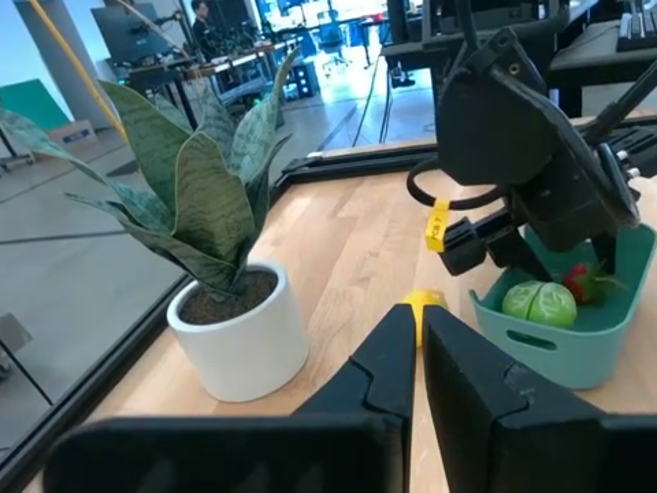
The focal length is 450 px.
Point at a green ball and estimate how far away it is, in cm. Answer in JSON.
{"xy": [538, 301], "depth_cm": 31.7}
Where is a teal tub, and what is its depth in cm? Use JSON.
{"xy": [572, 354], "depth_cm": 27.8}
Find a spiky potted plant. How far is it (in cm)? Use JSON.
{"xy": [195, 218], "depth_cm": 28.4}
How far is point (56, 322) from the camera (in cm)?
221.3
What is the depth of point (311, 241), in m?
0.572
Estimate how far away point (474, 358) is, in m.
0.076
